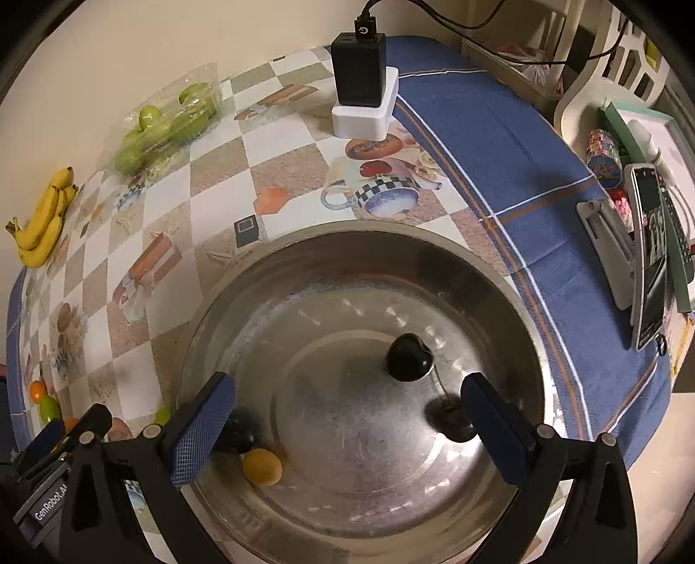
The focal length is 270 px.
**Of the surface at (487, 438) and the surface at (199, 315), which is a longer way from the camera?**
surface at (199, 315)

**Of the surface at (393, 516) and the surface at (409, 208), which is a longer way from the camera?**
surface at (409, 208)

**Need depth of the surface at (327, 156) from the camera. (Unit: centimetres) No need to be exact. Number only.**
21

